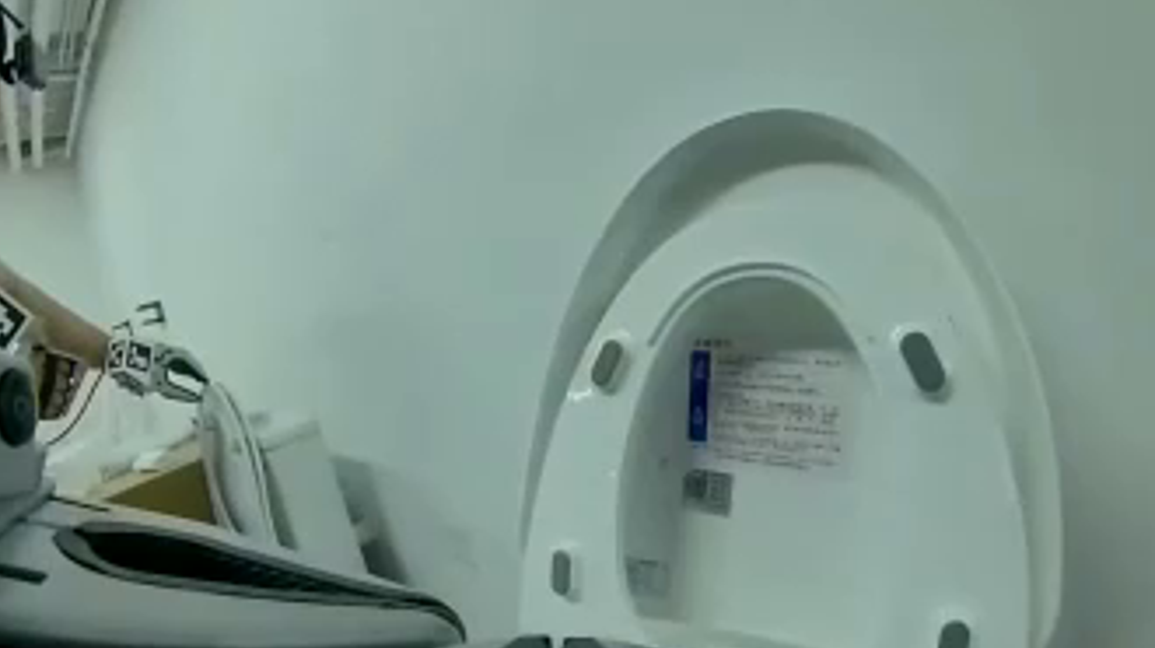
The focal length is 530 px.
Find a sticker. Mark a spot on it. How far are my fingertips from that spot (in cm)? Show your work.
Where the fingertips would meet: at (532, 640), depth ≈ 10.7 cm
Sticker: at (778, 408), depth ≈ 41.6 cm
Ahead = object depth − fingertip depth = 41.6 − 10.7 = 30.9 cm
Right of the fingertips ≈ 18.1 cm
Down from the fingertips ≈ -3.9 cm
Distance = √(ahead² + right² + down²) = √(30.9² + 18.1² + (-3.9)²) = 36.0 cm
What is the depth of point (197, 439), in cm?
123.0
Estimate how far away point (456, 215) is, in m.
0.71
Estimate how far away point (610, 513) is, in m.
0.42
